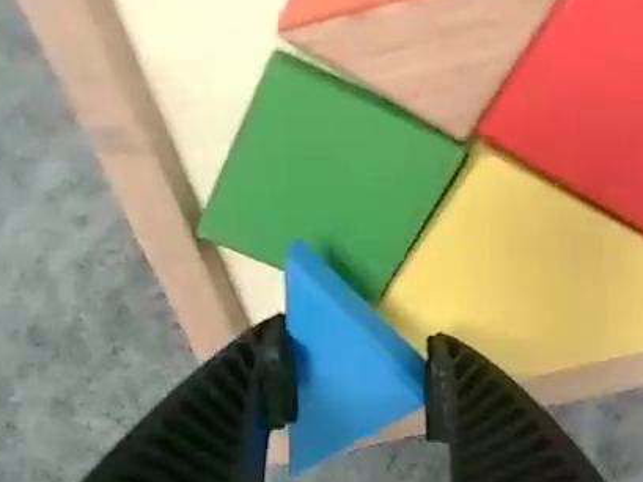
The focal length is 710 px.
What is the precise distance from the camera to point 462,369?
116 millimetres

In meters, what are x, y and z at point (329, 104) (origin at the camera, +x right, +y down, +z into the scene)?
(0.001, -0.022, 0.115)

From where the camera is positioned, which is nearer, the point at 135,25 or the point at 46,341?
the point at 135,25

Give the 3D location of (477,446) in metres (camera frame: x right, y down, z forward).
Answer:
(0.022, 0.029, 0.098)

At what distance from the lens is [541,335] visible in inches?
5.41

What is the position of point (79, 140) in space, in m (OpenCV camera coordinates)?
(-0.043, -0.018, 0.132)

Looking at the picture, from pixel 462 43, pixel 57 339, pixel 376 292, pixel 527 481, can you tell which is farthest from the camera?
pixel 57 339

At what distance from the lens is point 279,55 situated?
0.114 m

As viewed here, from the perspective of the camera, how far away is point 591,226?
0.411ft

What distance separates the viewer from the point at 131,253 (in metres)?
0.143

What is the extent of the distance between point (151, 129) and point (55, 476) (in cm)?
9.3

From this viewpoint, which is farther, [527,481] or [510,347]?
[510,347]

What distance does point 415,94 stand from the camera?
4.52 inches

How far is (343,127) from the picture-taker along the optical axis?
0.117 meters

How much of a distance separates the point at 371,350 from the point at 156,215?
0.046m

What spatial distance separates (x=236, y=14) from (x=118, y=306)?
2.55 inches

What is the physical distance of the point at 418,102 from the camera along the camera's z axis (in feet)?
0.378

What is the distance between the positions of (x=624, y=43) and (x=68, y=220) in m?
0.104

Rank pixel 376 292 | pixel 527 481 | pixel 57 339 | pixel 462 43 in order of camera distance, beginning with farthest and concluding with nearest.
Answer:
1. pixel 57 339
2. pixel 376 292
3. pixel 462 43
4. pixel 527 481

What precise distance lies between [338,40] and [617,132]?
49 mm

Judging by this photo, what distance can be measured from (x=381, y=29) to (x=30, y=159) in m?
0.068

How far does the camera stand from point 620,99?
0.371ft

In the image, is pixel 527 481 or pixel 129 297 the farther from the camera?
pixel 129 297
